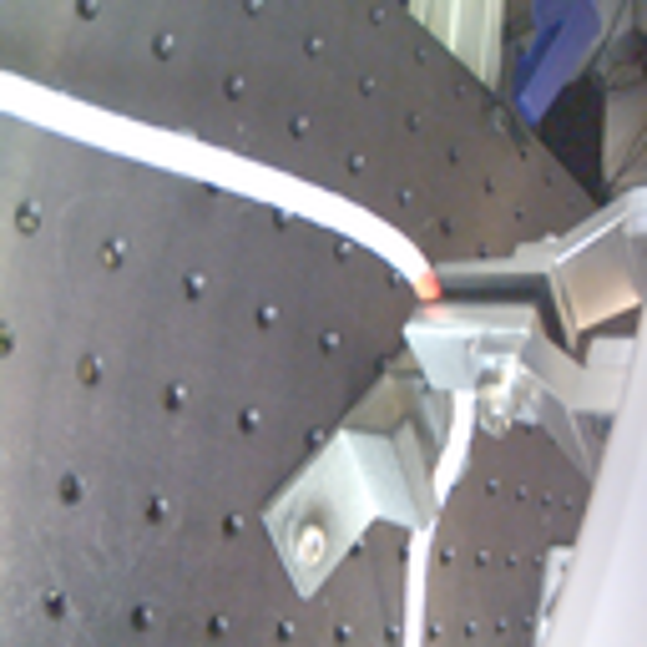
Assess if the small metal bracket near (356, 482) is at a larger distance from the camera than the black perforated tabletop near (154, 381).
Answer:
Yes.
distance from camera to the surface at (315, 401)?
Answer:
About 17.3 cm.
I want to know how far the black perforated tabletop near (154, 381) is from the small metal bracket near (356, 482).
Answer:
About 7.5 cm.
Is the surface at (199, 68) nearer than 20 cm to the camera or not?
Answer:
Yes.
